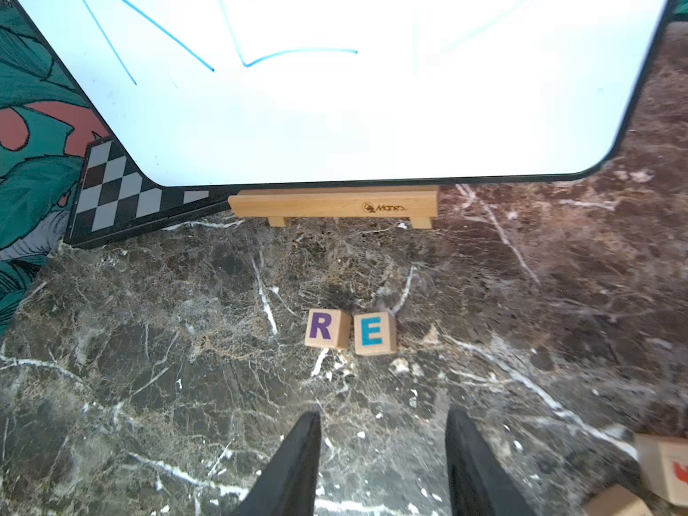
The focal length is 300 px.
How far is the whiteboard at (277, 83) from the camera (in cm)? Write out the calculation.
Actual size ≈ 41.0 cm
Edge pixels: (78, 83), (637, 83)
Apparent size = 637 - 78 = 559 px
Depth = focal length · actual size / apparent size = 300 · 41.0 / 559 = 22.0 cm
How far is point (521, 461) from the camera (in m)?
0.215
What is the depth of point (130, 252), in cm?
36.8
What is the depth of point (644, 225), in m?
0.246
